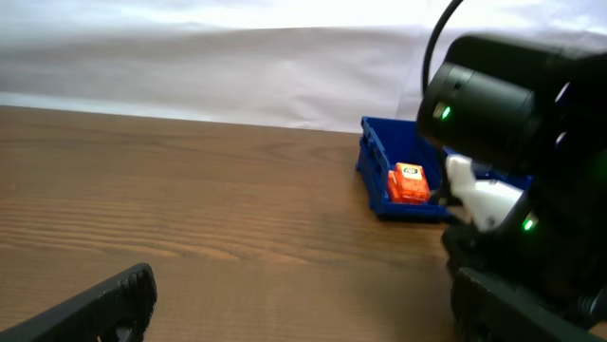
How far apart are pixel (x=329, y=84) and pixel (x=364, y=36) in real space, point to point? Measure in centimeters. 10.0
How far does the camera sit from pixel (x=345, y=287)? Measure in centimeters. 30.2
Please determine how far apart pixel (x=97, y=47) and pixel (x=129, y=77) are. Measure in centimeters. 6.8
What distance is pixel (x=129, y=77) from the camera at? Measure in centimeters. 57.3
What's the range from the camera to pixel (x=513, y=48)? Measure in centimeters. 14.8
